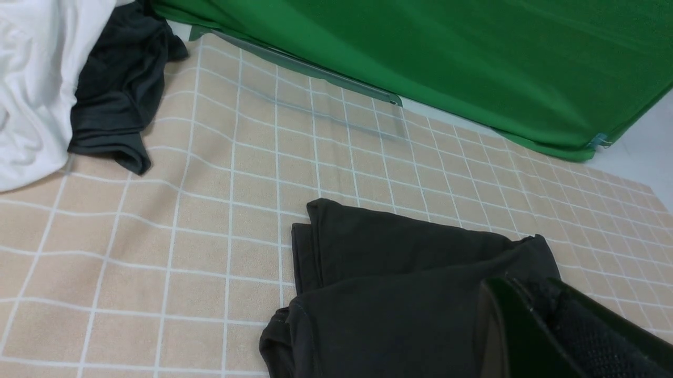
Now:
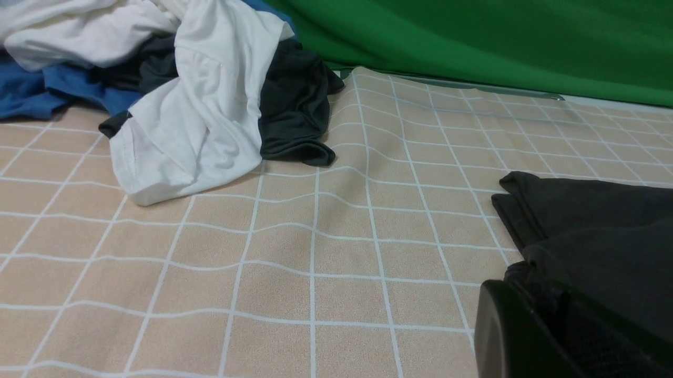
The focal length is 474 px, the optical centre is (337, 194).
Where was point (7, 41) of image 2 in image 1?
out of view
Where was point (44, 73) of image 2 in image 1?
out of view
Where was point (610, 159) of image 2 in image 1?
[410, 188]
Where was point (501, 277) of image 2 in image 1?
[269, 319]
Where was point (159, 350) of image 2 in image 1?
out of view
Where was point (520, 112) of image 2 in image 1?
[356, 116]
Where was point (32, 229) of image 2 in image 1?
out of view
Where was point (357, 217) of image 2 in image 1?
[157, 239]
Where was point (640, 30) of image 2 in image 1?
[479, 58]
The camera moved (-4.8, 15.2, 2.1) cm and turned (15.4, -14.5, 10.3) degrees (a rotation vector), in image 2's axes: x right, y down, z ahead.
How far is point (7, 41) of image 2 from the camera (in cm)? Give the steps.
In image 1: out of view, so can't triangulate
Estimated depth ≈ 45.6 cm
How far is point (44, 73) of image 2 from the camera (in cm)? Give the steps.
In image 1: out of view, so can't triangulate
Estimated depth ≈ 47.0 cm
